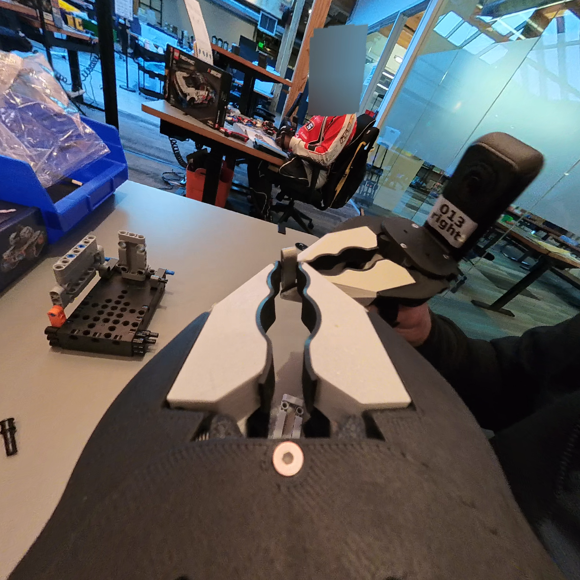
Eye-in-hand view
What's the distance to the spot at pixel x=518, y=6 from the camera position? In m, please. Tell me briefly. Close to 2.04 metres.
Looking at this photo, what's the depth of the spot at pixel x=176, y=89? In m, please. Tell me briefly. I'd say 1.38 metres.
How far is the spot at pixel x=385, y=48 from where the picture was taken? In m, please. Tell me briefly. Its depth is about 3.80 metres.
